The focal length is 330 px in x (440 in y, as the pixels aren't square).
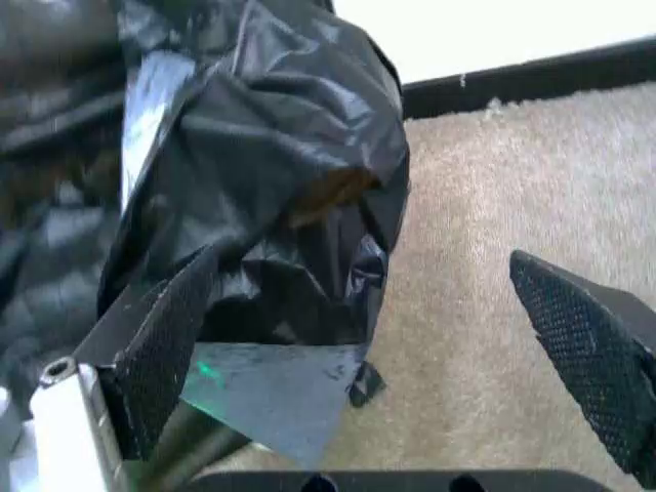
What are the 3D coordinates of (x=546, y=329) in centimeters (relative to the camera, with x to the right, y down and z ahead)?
(6.7, 1.9, 9.9)

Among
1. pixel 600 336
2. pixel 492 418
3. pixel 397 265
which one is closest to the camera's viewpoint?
pixel 600 336

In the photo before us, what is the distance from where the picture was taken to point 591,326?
0.081 meters

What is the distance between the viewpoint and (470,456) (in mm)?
324

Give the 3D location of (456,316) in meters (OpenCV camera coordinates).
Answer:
(0.159, 0.063, 0.400)

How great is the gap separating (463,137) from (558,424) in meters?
0.319

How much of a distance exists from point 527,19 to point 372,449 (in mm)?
452

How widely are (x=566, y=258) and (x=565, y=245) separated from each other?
0.55 inches

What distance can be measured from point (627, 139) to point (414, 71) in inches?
11.27

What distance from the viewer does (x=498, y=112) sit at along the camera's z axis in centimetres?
50.3

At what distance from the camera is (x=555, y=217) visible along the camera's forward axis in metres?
0.413

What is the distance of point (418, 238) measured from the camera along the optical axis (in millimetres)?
465

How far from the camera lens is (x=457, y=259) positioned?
0.432m

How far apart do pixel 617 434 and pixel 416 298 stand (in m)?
0.355

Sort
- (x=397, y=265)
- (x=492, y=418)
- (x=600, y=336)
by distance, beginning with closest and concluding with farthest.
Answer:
1. (x=600, y=336)
2. (x=492, y=418)
3. (x=397, y=265)

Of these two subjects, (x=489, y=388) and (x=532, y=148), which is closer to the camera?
(x=489, y=388)

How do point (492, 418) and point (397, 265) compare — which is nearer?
point (492, 418)

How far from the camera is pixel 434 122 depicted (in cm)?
53.8

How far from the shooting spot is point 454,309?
405mm

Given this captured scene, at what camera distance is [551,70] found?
46.3cm

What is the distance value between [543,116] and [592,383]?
49.5 centimetres

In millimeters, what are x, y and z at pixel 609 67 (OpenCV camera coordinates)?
(385, -182, 443)

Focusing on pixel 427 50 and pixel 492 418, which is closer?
pixel 492 418
